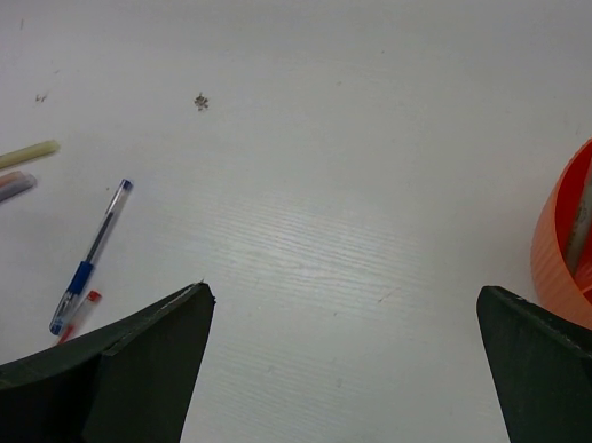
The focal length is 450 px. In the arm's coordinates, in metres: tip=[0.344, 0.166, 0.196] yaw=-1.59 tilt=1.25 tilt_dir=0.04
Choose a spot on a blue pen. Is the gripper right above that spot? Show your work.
Blue pen: pixel (77, 285)
Spot straight below the gripper: (391, 361)
Offset right in the picture ~ -0.268 m
Offset up in the picture ~ 0.067 m
Picture right, in the arm's axes = (cos(yaw), sin(yaw)) = (cos(-1.59), sin(-1.59)) = (-0.019, -1.000)
Picture up, in the arm's axes = (-sin(yaw), cos(yaw)) = (1.000, -0.019)
Move = offset right * picture right + offset up * picture up = -0.268 * (-0.019, -1.000) + 0.067 * (1.000, -0.019) = (0.072, 0.267) m
Target = tip + move = (0.344, 0.166) + (0.072, 0.267) = (0.416, 0.433) m
Distance to move = sqrt(0.072**2 + 0.267**2) = 0.277 m
Lined up (within 0.02 m)? 0.277 >= 0.02, so no
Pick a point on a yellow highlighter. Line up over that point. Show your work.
Yellow highlighter: pixel (49, 147)
Spot straight below the gripper: (391, 361)
Offset right in the picture ~ -0.338 m
Offset up in the picture ~ 0.215 m
Picture right, in the arm's axes = (cos(yaw), sin(yaw)) = (cos(-1.59), sin(-1.59)) = (-0.019, -1.000)
Picture up, in the arm's axes = (-sin(yaw), cos(yaw)) = (1.000, -0.019)
Move = offset right * picture right + offset up * picture up = -0.338 * (-0.019, -1.000) + 0.215 * (1.000, -0.019) = (0.221, 0.334) m
Target = tip + move = (0.344, 0.166) + (0.221, 0.334) = (0.565, 0.500) m
Distance to move = sqrt(0.221**2 + 0.334**2) = 0.400 m
Lined up to begin with (within 0.02 m)? 0.400 >= 0.02, so no
